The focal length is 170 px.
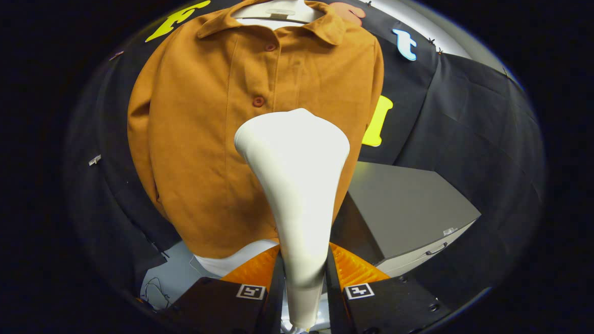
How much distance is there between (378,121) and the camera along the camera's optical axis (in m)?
0.761

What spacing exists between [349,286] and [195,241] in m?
0.320

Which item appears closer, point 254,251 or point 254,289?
point 254,289

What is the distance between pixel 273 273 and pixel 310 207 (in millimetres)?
58

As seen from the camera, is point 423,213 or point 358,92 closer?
point 358,92

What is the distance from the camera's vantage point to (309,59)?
0.189 meters

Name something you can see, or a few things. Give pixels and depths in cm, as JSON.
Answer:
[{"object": "steamer", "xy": [297, 189], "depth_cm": 10.7}, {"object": "shirt", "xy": [201, 139], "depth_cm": 19.7}]

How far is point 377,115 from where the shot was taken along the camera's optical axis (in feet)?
2.441

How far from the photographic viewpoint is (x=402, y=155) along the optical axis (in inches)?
38.78

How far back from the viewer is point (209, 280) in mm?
61

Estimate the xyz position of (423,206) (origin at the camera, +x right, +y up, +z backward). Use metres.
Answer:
(0.292, -0.101, -0.292)

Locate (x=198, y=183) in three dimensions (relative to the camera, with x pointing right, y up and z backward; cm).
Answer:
(-15.0, -2.6, -21.9)

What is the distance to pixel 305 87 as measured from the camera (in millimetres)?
207

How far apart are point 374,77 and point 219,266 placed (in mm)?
563

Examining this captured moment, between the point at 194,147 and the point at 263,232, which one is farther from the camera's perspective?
the point at 263,232

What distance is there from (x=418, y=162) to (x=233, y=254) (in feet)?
3.784

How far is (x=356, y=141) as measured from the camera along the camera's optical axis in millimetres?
256

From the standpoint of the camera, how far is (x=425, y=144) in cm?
82.8
